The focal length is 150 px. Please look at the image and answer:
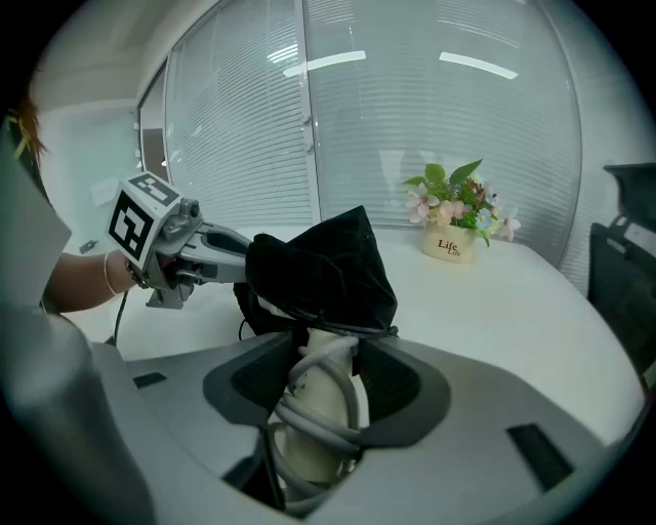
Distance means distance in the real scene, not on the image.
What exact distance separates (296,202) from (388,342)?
56.7cm

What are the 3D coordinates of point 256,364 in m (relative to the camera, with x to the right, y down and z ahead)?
(-0.034, 0.049, 0.059)

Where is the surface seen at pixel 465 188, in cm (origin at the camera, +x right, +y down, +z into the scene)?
(24.4, -12.7, 21.0)

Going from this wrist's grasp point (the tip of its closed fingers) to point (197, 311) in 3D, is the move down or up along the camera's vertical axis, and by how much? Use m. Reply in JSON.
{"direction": "down", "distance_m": 0.037}

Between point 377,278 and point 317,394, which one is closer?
point 317,394

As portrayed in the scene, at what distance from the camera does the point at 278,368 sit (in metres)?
0.074

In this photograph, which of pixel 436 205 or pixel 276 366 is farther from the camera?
pixel 436 205

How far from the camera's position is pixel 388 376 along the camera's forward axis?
61mm

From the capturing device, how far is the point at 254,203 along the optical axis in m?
0.613

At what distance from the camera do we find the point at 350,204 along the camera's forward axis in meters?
0.512

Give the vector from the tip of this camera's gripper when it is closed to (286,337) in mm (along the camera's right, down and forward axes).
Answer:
(-20, -4, -20)

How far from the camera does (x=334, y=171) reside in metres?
0.473

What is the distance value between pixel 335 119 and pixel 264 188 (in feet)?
1.202

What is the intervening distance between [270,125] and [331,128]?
9.47 inches

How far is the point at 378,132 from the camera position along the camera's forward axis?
1.244ft

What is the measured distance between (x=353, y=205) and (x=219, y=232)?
0.426 m

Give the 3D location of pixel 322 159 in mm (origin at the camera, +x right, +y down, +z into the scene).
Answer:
(-26, -331, 463)

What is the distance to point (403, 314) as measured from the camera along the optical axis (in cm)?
19.1

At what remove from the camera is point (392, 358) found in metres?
0.062

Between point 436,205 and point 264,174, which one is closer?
point 436,205

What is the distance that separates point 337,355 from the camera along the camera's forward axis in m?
0.080

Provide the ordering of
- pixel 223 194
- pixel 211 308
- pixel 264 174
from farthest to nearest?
pixel 223 194 > pixel 264 174 > pixel 211 308

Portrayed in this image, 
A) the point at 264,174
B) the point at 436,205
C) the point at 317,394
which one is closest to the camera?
the point at 317,394

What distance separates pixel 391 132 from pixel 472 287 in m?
0.460

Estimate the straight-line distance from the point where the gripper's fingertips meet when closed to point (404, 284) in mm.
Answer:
193

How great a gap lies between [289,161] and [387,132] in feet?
1.122

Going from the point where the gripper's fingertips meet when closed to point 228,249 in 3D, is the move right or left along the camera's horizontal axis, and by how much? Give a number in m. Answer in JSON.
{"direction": "left", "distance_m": 0.134}
